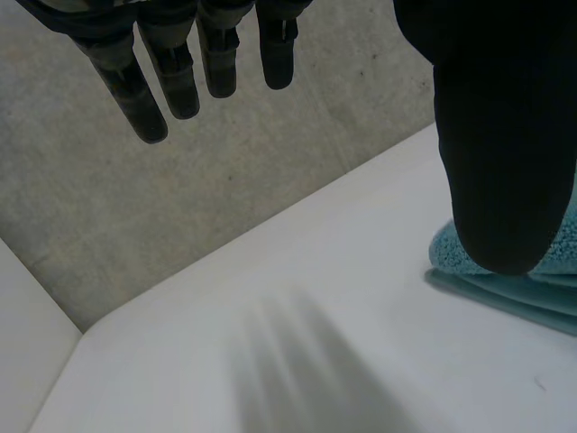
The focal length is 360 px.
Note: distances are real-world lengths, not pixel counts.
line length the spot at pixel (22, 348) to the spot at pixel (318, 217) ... 44.5 cm
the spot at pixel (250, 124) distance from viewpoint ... 62.3 cm
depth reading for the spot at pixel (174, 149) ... 59.9 cm
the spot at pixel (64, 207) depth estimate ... 57.2 cm
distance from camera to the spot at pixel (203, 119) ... 60.1 cm
